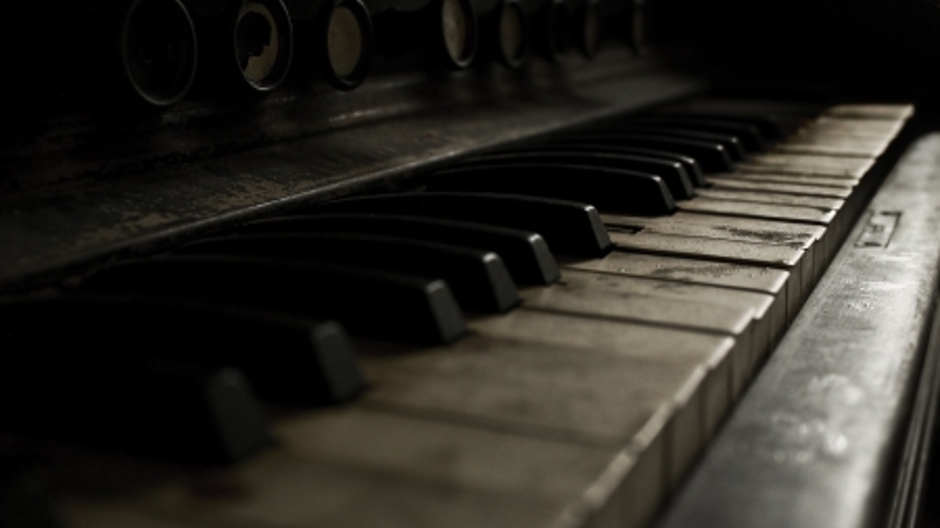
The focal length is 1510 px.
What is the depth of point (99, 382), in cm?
24.1
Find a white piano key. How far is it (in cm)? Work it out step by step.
Position in the image: (684, 295)
Edges: (523, 291), (784, 324)
Size in pixels = √((784 − 523)² + (324 − 291)²) = 263 px
Real size ≈ 5.3 cm
Distance from the camera = focal length × real size / size in pixels = 1510 × 5.3 / 263 = 30.4 cm
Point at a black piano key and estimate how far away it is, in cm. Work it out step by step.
Position in the image: (299, 291)
Edges: (90, 278), (462, 316)
Size in pixels = √((462 − 90)² + (316 − 278)²) = 374 px
Real size ≈ 7.0 cm
Distance from the camera = focal length × real size / size in pixels = 1510 × 7.0 / 374 = 28.3 cm
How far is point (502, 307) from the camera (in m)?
0.293
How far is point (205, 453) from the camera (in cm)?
23.2
